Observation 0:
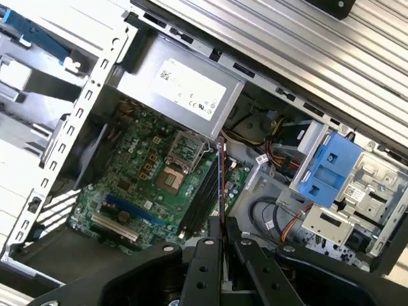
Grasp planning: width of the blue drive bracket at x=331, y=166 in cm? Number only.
4.6

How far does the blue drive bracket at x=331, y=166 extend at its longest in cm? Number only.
8.2

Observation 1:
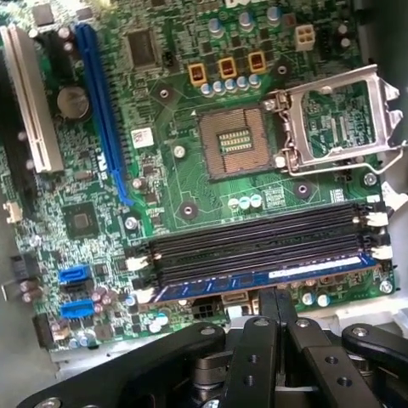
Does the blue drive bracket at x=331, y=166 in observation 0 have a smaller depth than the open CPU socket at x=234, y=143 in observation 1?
no

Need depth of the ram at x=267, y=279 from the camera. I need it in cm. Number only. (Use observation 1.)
19.6

